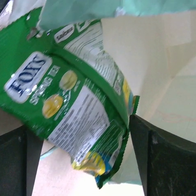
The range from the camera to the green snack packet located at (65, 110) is 3.8 in.
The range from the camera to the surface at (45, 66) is 3.7 in.
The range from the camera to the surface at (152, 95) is 12.0 in.
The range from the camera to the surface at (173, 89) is 13.2 in.
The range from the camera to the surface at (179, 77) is 14.2 in.
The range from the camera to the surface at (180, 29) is 13.5 in.
